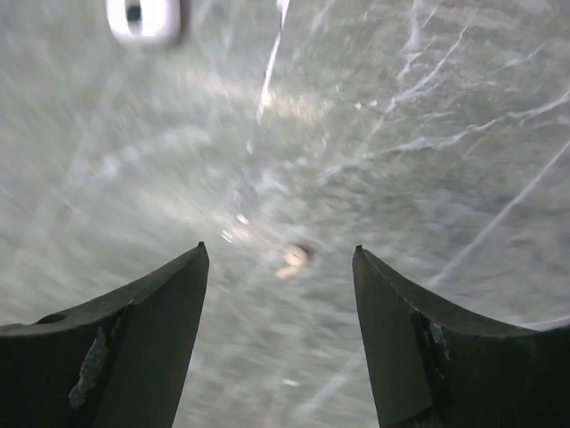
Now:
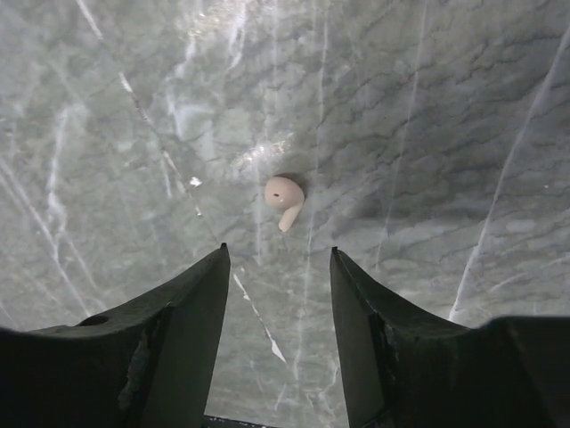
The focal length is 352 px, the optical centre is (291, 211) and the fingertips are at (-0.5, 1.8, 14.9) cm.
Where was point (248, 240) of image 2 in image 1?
[240, 269]
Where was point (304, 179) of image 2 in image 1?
[313, 248]
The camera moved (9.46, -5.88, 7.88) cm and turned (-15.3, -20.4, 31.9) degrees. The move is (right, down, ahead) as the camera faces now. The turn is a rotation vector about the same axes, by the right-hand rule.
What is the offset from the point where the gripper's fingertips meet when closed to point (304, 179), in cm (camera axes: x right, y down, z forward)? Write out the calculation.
In image 1: (313, 248)
Lens distortion: small
Without the rotation = (313, 248) rotated by (15.3, 20.4, -31.9) degrees = (434, 100)
Shift in x = 434 - 304 = 130 px
Pixels from centre = 434 - 291 = 143 px
Depth = (focal length * move right - pixels from centre * move ahead) / shift = (352 * 9.46 - 143 * 7.88) / 130 = (3329.92 - 1126.84) / 130 = 2203.08 / 130 = 16.9 cm
Right of the camera = (x - centre x) * depth / focal length = (304 - 291) * 16.9 / 352 = 0.6 cm
Down from the camera = (y - centre y) * depth / focal length = (179 - 211) * 16.9 / 352 = -1.5 cm
From the fingertips = (right, down, depth) - fingertips = (0.6, -1.5, 16.9) - (-0.5, 1.8, 14.9) = (1.1, -3.3, 2.0) cm
Between the fingers? no
